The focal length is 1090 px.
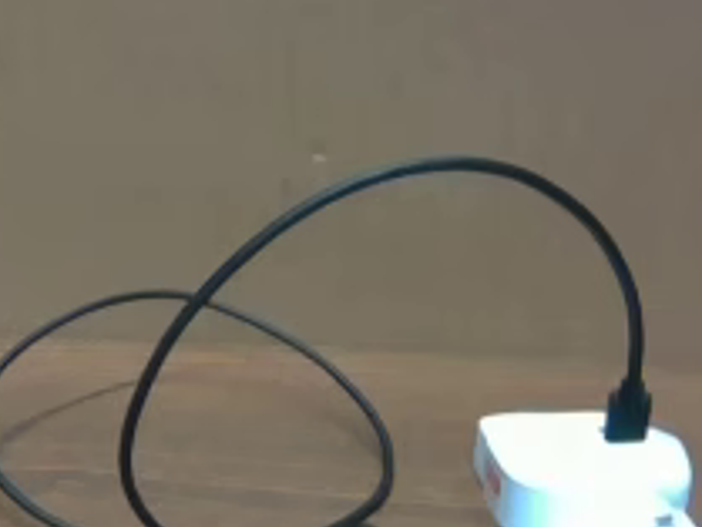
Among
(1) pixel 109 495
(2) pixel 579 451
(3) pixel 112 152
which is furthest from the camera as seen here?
(3) pixel 112 152

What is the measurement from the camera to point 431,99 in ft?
1.96

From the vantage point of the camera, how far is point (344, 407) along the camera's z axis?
1.857ft

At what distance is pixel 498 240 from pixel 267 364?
141 mm

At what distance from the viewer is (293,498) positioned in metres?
0.48

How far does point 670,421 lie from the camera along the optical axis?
0.58 m

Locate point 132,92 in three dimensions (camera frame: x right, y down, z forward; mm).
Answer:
(-117, -92, 585)

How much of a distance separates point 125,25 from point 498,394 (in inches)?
10.80

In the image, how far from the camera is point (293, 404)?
56.6 centimetres

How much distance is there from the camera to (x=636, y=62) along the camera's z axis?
59.7 centimetres

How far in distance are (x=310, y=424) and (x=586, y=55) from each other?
229 millimetres

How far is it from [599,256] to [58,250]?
11.63 inches

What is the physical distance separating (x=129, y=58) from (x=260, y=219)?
4.44 inches

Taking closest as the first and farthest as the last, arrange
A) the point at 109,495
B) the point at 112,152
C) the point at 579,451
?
the point at 579,451
the point at 109,495
the point at 112,152

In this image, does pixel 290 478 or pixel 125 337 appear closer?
pixel 290 478

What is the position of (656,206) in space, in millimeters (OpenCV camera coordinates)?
(153, -27, 622)

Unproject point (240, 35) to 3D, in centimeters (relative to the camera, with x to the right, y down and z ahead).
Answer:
(-5.9, -11.7, 57.9)

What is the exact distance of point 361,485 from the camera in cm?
49.5

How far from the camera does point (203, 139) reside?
1.954 ft

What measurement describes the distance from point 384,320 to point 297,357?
5.4 centimetres

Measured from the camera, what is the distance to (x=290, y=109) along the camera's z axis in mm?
593

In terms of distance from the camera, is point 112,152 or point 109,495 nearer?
point 109,495

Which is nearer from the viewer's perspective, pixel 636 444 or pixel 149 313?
pixel 636 444
